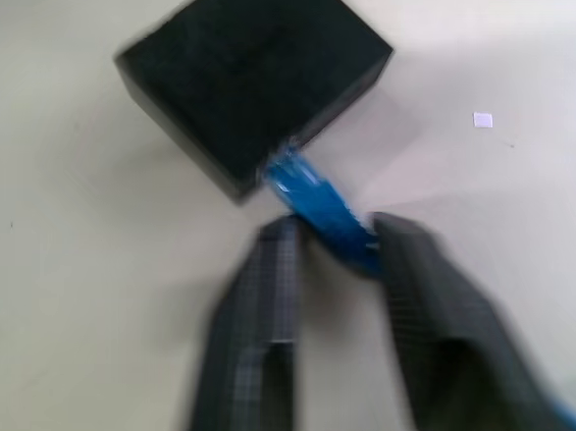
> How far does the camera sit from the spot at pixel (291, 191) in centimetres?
From the lens, the spot at pixel (291, 191) is about 9.6 centimetres away.
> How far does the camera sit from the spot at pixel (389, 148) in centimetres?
Measured from the camera, the spot at pixel (389, 148) is 11.7 centimetres away.
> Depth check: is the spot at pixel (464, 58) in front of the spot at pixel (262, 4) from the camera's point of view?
nope
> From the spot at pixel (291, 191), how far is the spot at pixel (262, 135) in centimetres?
The spot at pixel (262, 135) lies at a distance from the spot at pixel (291, 191) of about 1.5 centimetres.
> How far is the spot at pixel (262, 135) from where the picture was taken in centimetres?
The photo places the spot at pixel (262, 135) at a depth of 9.8 centimetres.
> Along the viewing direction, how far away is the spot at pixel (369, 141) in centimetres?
The spot at pixel (369, 141) sits 11.7 centimetres from the camera.
